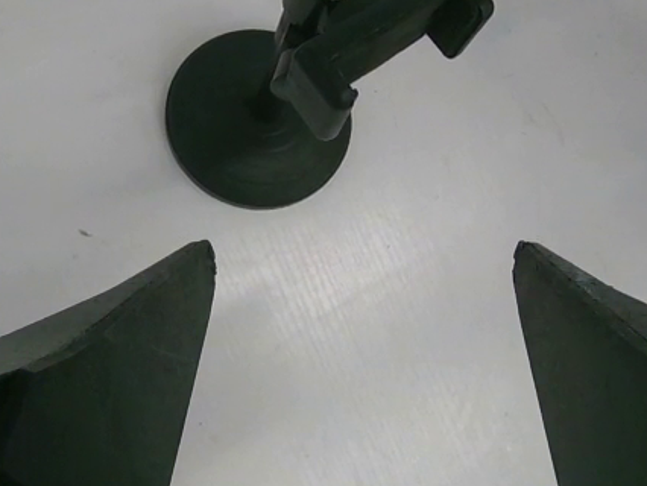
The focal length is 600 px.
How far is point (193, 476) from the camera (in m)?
0.319
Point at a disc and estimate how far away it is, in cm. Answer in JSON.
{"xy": [252, 161], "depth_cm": 35.0}
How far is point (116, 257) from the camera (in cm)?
32.8
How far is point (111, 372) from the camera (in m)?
0.093
